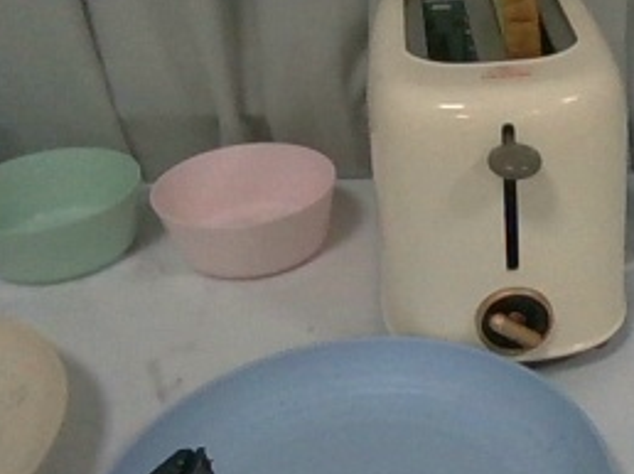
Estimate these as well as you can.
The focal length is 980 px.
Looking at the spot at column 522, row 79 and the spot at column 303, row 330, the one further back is the spot at column 303, row 330.
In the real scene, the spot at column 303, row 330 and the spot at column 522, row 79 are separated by 8.1in, point to point.
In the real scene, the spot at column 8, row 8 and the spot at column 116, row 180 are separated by 5.1in, point to point.
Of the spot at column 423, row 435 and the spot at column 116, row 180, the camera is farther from the spot at column 116, row 180.
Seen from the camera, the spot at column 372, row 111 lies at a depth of 19.4in.
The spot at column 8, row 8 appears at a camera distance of 26.5in.
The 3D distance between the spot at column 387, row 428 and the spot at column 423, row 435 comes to 0.8in.
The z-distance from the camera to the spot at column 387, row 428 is 19.2in.
